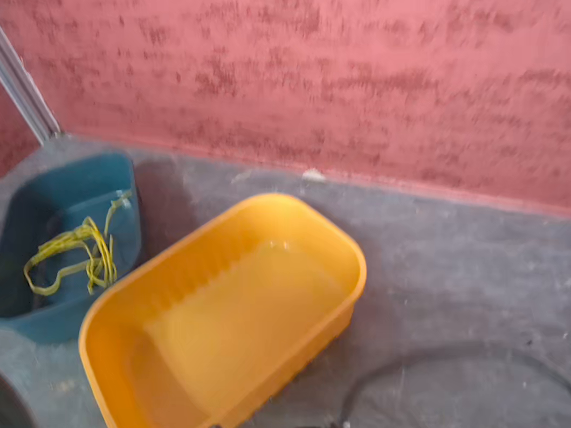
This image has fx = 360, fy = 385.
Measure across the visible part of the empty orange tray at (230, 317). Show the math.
Real span: about 24.5 cm
Opposite edges: (100, 409), (349, 237)
Span in pixels = sqrt((349 - 100)^2 + (409 - 237)^2) = 303 px
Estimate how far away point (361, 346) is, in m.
0.341
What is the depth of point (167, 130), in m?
0.616
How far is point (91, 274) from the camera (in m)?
0.440
